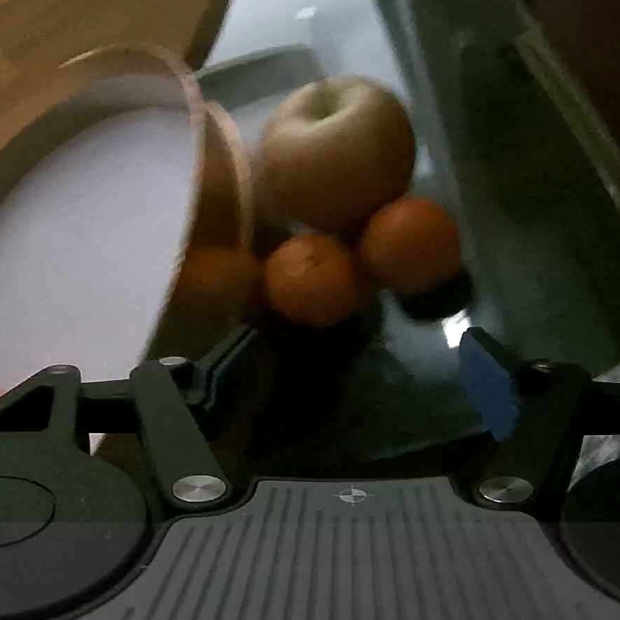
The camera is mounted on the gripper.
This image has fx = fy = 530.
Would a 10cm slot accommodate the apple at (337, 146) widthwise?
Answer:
Yes
